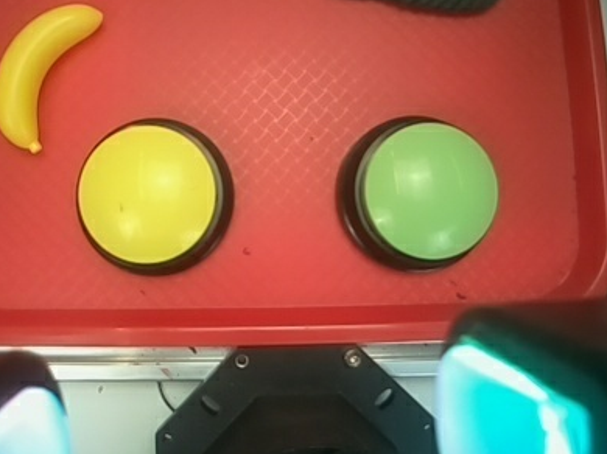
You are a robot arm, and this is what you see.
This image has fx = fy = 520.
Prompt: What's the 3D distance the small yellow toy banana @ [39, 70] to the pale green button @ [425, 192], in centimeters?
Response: Around 22 centimeters.

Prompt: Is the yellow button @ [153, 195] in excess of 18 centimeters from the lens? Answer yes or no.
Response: yes

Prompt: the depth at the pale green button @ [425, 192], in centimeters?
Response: It's 27 centimeters away.

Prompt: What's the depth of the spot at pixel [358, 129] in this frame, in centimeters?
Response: Somewhere near 30 centimeters.

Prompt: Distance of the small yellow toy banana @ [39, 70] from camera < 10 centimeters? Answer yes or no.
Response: no

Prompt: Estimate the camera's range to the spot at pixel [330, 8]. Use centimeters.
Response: It's 30 centimeters away.

